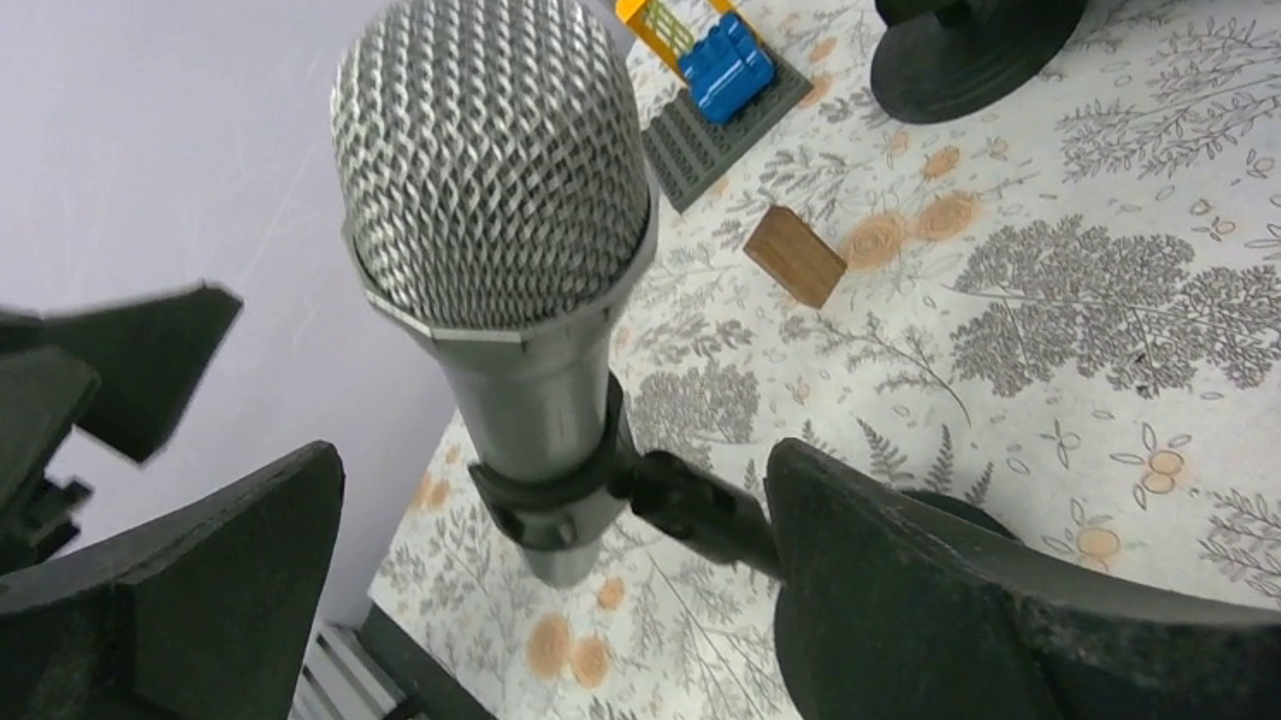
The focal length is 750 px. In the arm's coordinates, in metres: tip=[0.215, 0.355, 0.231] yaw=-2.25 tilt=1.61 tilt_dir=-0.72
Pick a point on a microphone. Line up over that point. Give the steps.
Microphone: pixel (488, 138)
Spot straight below the gripper: (554, 458)
Gap right in the image ≈ 0.049 m (measured in the arm's xy plane; from this camera angle, the point appears left of the landing spot)
Gap up in the image ≈ -0.004 m
Image right, in the arm's axes = (cos(yaw), sin(yaw)) = (cos(-2.25), sin(-2.25)) = (-0.628, -0.778)
Image up, in the arm's axes = (-sin(yaw), cos(yaw)) = (0.778, -0.628)
Move = gap right × image right + gap up × image up = 0.049 × (-0.628, -0.778) + (-0.004) × (0.778, -0.628) = (-0.034, -0.036) m
Goal = tip + move = (0.215, 0.355) + (-0.034, -0.036) = (0.181, 0.319) m
Distance to move = √((-0.034)² + (-0.036)²) = 0.050 m
Lined up before the move (within 0.02 m)? 0.050 ≥ 0.02, so no
